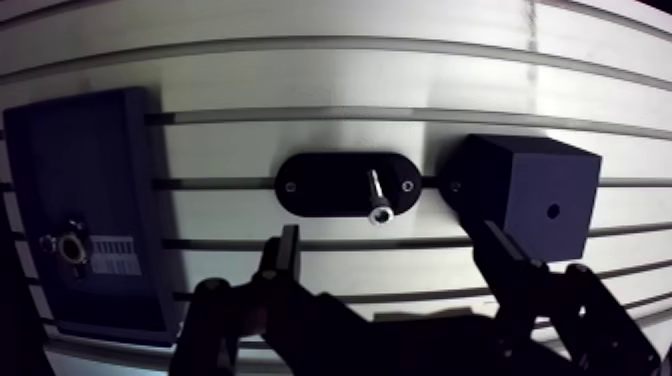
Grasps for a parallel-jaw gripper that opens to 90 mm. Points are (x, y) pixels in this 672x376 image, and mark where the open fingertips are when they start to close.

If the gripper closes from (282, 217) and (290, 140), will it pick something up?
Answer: No

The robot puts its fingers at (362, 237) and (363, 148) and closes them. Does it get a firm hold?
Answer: Yes

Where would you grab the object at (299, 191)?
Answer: [[355, 149], [357, 238]]

